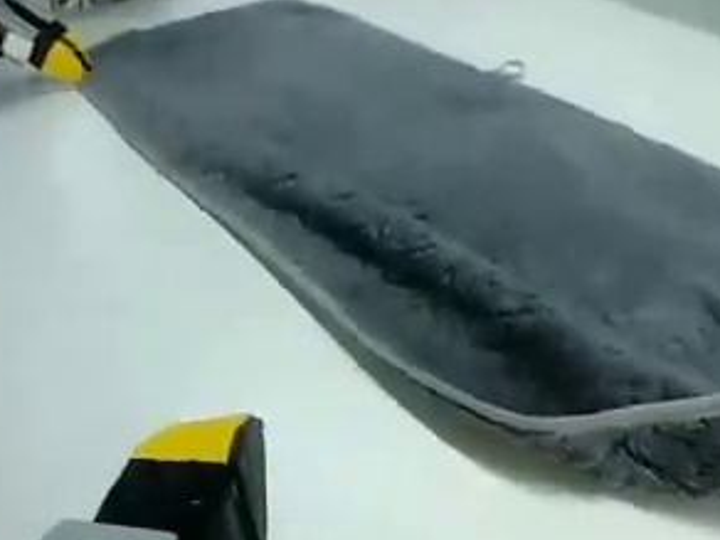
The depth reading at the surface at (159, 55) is 48.9 cm.
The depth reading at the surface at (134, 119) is 38.0 cm.
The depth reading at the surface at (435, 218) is 28.3 cm.
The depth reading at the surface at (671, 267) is 24.8 cm.
